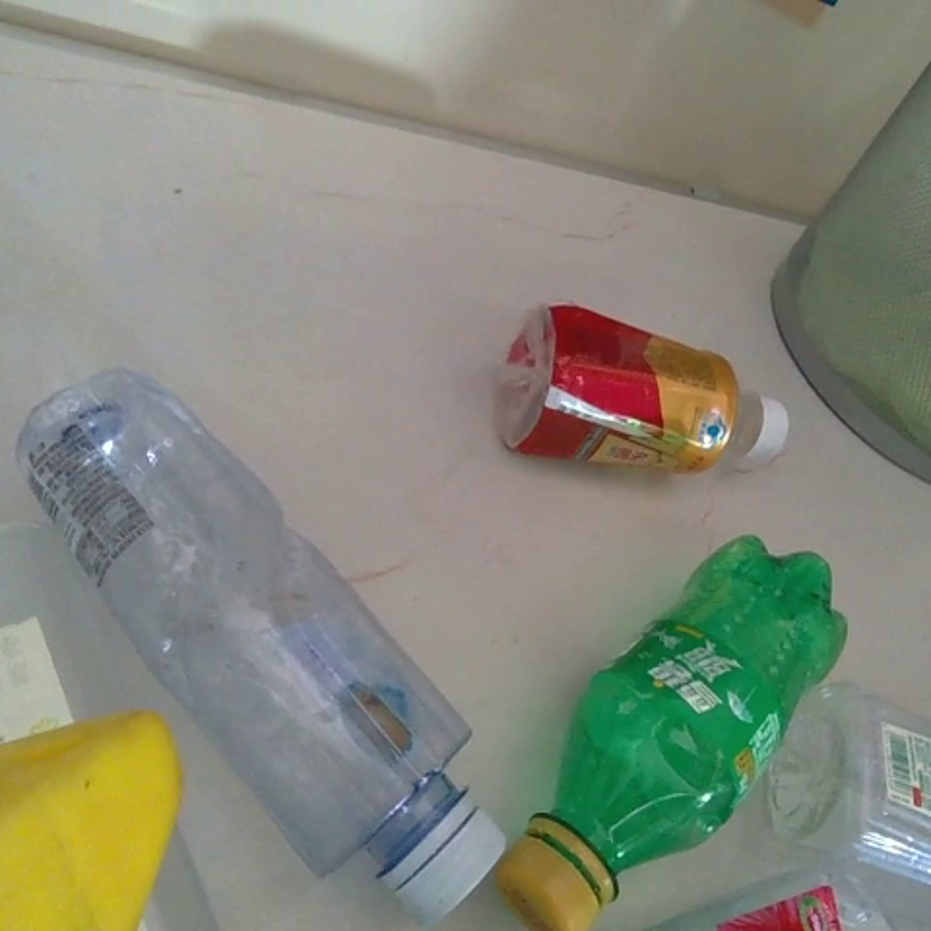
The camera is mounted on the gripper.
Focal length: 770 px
[request] Tell me the distance from the viewpoint to the white cap @ [458, 852].
[reply] 0.200m from the camera.
[request] To point the jaws dead-on at the white cap @ [458, 852], how much should they move horizontally and vertically in the gripper's frame?
[reply] Move 0.025m to the left and 0.107m down.
[request] Tell the distance of the fingers tips to the green bottle.
[reply] 0.149m from the fingertips.
